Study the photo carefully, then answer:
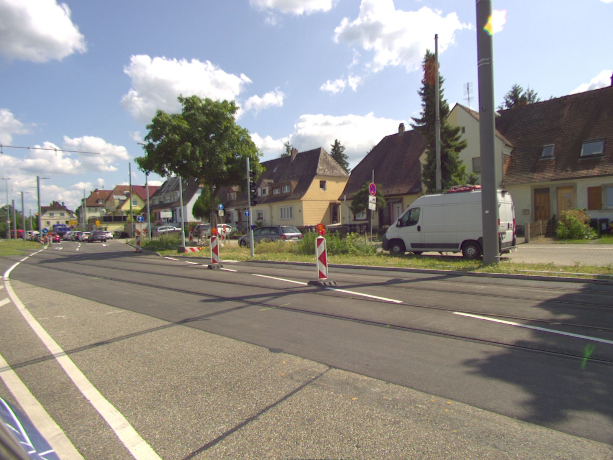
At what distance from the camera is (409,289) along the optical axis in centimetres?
894

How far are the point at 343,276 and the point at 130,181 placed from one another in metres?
60.4

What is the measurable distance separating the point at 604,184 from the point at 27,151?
3767 centimetres

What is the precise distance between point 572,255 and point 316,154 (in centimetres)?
3289

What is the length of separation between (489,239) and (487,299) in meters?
6.20

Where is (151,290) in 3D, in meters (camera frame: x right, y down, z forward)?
(-4.19, 1.59, 10.52)

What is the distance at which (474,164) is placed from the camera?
27.1 m

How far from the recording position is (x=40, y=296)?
997 cm

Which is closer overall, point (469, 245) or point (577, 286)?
point (577, 286)

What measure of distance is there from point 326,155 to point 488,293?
37.5 m

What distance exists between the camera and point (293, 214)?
135 ft

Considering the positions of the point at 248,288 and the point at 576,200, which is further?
the point at 576,200

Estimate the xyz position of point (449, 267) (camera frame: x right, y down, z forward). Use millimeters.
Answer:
(4274, 1096, 11264)

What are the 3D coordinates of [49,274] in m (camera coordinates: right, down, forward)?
(-10.82, 1.81, 16.46)

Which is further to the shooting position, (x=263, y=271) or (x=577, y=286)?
(x=263, y=271)

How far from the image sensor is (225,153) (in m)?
26.2

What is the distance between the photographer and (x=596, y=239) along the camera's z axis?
63.4 ft

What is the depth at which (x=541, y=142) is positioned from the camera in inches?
1011

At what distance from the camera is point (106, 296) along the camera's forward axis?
9.75 m

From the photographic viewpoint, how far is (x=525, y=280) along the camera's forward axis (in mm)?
9213

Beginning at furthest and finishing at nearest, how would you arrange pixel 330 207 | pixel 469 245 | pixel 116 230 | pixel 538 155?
pixel 116 230 → pixel 330 207 → pixel 538 155 → pixel 469 245

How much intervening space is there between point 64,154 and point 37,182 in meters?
27.7

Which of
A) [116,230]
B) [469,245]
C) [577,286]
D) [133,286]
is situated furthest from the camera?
[116,230]
